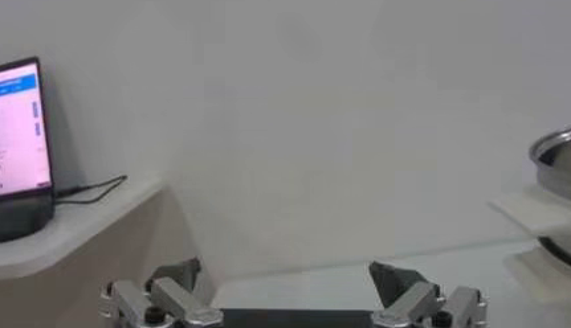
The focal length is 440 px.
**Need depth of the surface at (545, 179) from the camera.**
Depth: 13.8in.

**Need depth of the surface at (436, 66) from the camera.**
Depth: 26.4in.

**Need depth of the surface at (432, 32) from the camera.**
Depth: 26.1in.

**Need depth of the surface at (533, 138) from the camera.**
Depth: 26.4in.

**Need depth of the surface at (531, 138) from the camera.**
Depth: 26.4in.

